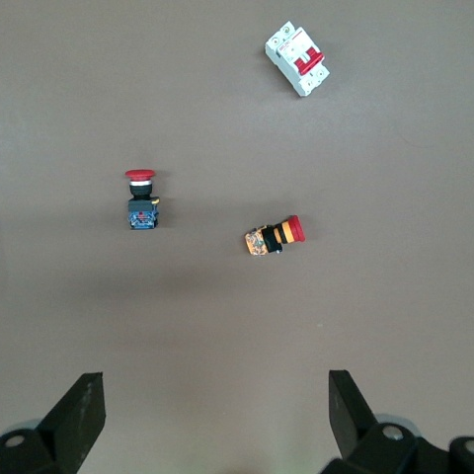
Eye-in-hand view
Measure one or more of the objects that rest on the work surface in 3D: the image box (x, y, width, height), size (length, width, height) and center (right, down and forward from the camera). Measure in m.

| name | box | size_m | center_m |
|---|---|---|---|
| white circuit breaker | [265, 22, 64, 75] | [0.077, 0.044, 0.069] | [0.071, -0.210, 0.457] |

